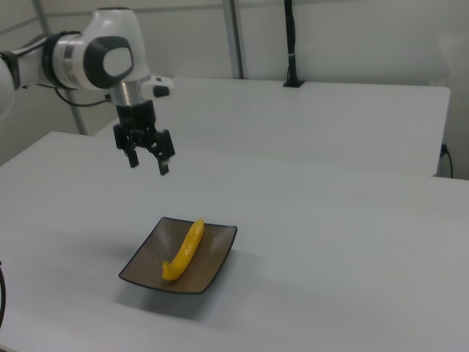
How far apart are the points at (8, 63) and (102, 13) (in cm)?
18.4
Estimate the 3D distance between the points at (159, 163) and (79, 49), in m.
0.291
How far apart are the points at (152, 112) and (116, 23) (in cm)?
19.4
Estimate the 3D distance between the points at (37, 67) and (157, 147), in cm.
27.6
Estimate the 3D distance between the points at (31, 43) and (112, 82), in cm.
16.4
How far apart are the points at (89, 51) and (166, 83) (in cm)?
17.7
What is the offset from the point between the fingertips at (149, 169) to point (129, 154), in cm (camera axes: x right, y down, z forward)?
-4.6, -3.4, -0.1
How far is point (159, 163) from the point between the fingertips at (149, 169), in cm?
5.8
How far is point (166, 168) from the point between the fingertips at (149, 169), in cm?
5.8
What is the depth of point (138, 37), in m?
0.842
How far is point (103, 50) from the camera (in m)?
0.755
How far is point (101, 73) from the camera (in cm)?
76.2
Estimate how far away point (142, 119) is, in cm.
90.4
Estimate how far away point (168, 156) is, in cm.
92.9
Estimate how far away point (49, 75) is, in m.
0.792
